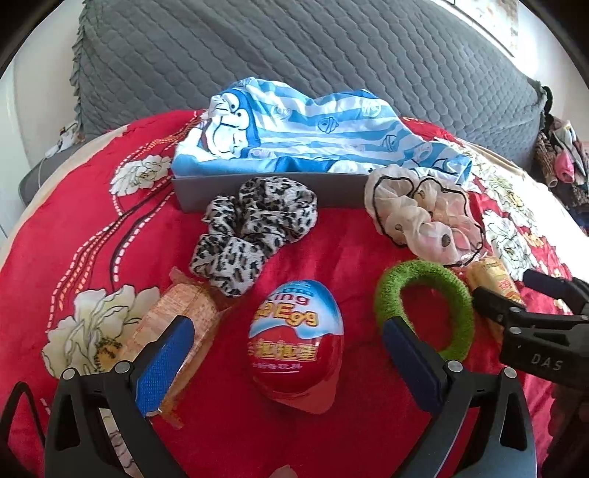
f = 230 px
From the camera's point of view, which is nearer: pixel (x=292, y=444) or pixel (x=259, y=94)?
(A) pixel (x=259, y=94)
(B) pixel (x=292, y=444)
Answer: B
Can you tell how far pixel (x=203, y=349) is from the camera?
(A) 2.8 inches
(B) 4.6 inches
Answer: B
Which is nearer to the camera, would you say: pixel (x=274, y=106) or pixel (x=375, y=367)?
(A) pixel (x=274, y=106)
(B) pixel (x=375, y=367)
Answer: B
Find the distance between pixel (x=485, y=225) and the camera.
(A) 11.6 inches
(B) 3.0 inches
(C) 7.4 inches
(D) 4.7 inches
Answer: C
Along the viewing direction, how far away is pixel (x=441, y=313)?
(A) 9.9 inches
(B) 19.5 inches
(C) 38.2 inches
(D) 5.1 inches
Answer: D
